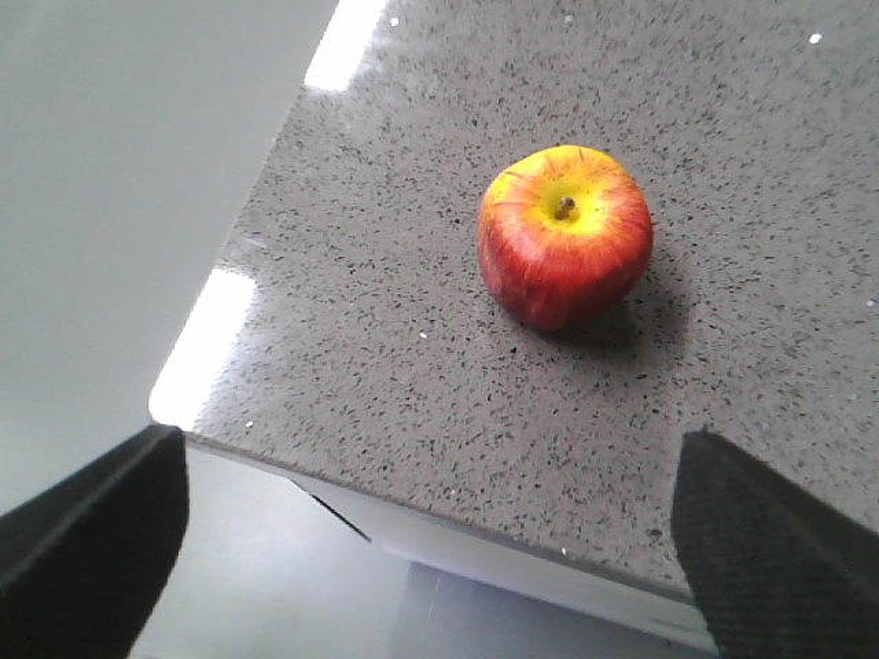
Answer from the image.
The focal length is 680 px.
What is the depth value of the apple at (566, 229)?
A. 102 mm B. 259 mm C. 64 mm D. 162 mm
B
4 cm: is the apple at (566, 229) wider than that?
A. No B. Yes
B
